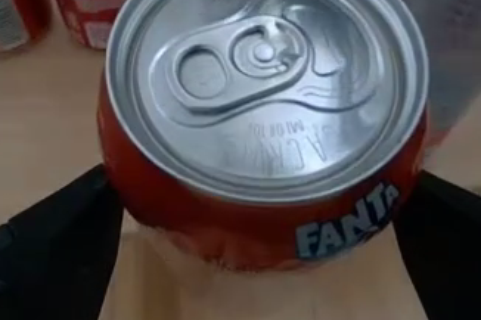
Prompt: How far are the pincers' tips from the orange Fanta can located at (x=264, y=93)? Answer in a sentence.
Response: Measured at the fingertips, my distance to the orange Fanta can located at (x=264, y=93) is 3.7 cm.

